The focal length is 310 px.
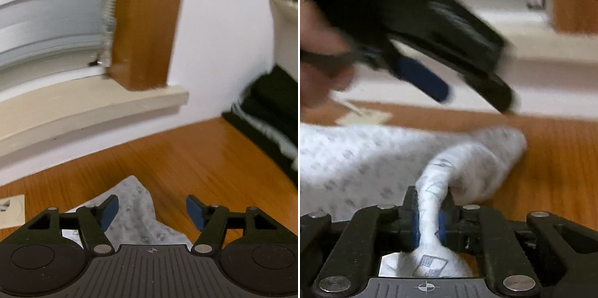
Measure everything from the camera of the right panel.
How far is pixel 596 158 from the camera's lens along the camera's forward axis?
1.056 feet

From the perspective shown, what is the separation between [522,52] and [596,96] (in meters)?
0.131

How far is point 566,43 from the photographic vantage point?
1.163ft

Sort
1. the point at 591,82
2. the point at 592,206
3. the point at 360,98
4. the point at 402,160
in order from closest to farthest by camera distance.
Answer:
1. the point at 592,206
2. the point at 402,160
3. the point at 591,82
4. the point at 360,98

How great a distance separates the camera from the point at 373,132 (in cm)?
34.9

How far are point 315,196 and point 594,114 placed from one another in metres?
0.376

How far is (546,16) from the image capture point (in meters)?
0.421

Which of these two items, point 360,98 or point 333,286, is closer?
point 333,286

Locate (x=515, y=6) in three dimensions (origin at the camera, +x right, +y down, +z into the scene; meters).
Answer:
(0.111, -0.229, 0.469)

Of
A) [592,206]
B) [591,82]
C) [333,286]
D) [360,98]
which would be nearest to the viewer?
[333,286]

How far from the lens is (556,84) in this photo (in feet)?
1.375

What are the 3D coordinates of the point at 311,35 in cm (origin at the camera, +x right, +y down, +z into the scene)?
(-7.0, -5.7, 14.3)

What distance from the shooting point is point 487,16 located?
0.487m

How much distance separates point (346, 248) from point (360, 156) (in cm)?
24.8

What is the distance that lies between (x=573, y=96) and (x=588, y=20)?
11.1cm

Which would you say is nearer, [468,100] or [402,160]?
[402,160]

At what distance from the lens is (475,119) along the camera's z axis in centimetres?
42.3

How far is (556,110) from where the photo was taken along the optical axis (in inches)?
17.10

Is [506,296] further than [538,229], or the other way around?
[538,229]

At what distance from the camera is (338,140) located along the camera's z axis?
1.092 ft

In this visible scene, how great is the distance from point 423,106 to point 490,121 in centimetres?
11.1

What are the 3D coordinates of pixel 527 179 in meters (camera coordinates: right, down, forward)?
(0.076, 0.030, 0.299)

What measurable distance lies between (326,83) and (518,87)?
1.052 feet
